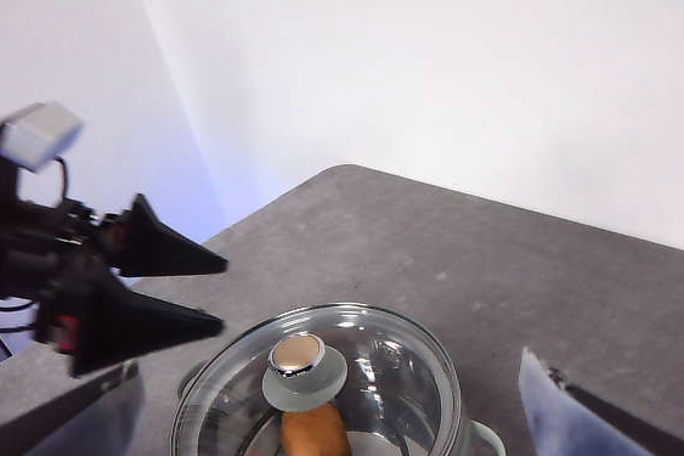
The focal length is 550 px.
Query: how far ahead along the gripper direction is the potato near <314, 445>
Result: about 25.7 centimetres
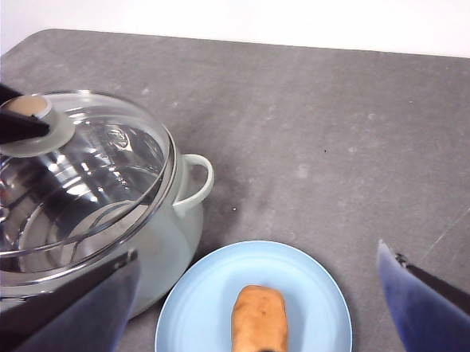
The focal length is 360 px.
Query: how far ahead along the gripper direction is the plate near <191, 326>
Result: about 19.7 centimetres
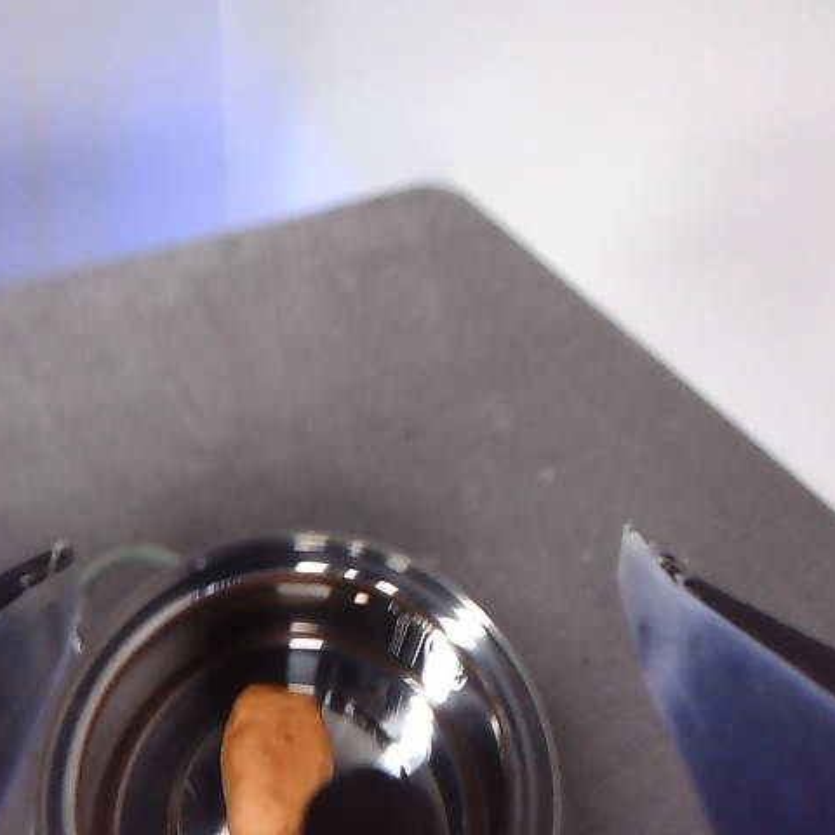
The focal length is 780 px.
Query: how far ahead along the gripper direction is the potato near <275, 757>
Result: about 18.4 centimetres
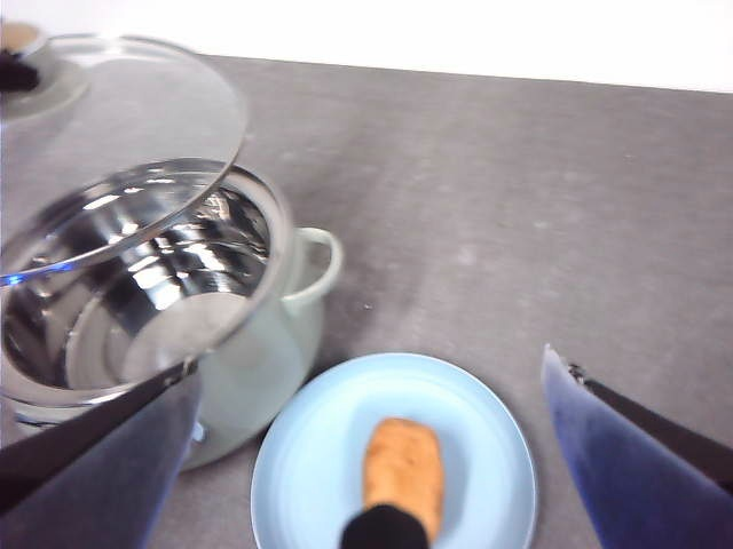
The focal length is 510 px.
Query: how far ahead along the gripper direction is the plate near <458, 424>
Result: about 22.0 centimetres
